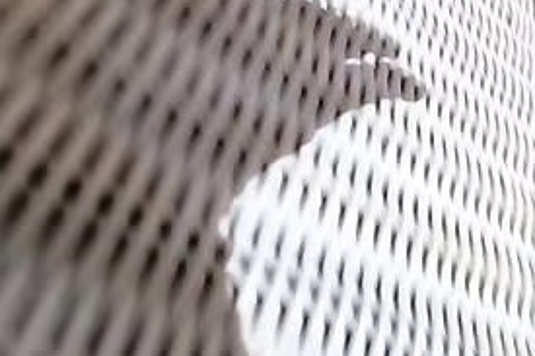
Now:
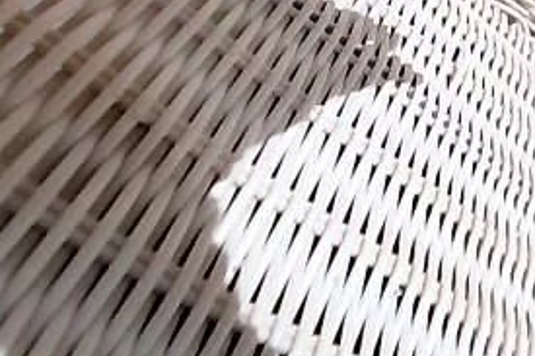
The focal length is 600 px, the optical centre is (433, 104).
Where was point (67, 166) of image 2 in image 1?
[74, 0]
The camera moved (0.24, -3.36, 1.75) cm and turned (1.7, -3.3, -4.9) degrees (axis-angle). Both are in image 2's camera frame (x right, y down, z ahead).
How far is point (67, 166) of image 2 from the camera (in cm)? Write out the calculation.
Match in image 1: (74, 0)
Lens distortion: small
With the camera's turn undone = (74, 0) rotated by (-1.7, 3.3, 4.9) degrees = (130, -6)
Shift in y = -6 - 166 = -172 px
Pixels from centre = -6 - 104 = -110 px
Depth = (focal length × move down - pixels from centre × move ahead) / shift = (600 × (-3.36) - (-110) × 1.75) / (-172) = (-2016 - (-192.5)) / (-172) = -1823.5 / (-172) = 10.6 cm
